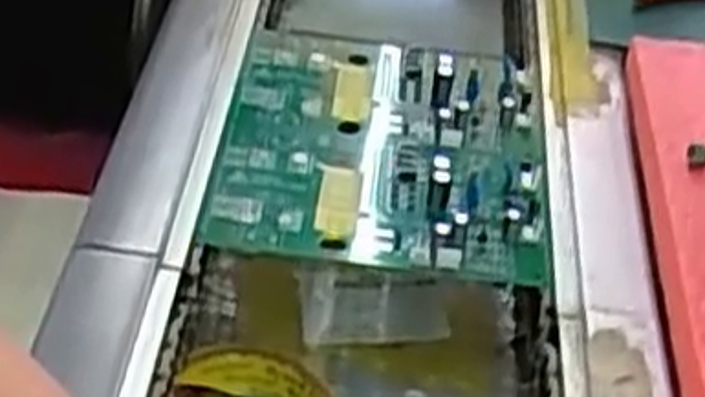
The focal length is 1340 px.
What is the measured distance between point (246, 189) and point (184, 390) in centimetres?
9.6

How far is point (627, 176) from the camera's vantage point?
637 millimetres

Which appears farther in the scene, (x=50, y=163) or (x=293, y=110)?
(x=50, y=163)

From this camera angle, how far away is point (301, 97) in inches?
27.03

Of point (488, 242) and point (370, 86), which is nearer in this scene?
point (488, 242)

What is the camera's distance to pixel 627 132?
2.159ft

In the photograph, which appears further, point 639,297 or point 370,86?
point 370,86

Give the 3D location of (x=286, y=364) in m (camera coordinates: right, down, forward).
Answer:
(-0.030, 0.076, 0.613)

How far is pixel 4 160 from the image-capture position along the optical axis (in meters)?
0.996

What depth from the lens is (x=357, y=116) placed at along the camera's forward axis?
0.677m

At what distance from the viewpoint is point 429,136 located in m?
0.666

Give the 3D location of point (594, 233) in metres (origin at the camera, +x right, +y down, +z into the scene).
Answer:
(0.110, 0.016, 0.610)

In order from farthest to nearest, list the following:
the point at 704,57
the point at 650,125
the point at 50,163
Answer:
the point at 50,163, the point at 704,57, the point at 650,125

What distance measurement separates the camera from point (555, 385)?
0.547 metres

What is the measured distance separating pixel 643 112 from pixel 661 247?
0.082m

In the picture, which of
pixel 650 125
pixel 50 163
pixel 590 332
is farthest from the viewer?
pixel 50 163

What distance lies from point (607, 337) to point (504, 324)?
0.484ft

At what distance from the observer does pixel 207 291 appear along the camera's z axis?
68.6cm

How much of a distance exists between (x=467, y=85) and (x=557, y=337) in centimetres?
17.3

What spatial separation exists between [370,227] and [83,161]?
1.253ft

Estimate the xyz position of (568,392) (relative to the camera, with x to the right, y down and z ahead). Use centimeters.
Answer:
(8.6, 7.8, 53.8)

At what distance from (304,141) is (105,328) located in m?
0.148

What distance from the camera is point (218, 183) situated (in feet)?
2.043
